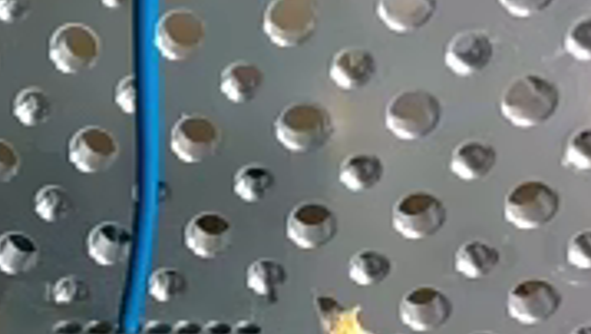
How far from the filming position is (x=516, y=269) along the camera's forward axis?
0.20 meters

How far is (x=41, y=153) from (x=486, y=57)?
0.08m

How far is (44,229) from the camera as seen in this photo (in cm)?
19.4

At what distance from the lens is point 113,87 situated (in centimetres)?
18.5

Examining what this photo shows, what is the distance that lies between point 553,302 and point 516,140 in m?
0.04

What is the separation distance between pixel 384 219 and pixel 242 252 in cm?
2.8

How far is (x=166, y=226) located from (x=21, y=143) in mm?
33

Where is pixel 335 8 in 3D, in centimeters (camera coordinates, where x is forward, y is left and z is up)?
(18.1, -0.7, 2.8)

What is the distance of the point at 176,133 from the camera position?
18.9 cm

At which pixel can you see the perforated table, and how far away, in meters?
(513,117), 0.189 meters

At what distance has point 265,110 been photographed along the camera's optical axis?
0.613ft

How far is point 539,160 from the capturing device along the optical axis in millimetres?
192

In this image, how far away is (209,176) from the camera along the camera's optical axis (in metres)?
0.19

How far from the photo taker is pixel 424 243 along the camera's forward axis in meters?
0.20

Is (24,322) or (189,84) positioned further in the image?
(189,84)

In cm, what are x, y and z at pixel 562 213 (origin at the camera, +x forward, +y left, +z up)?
(19.5, -4.9, -0.9)
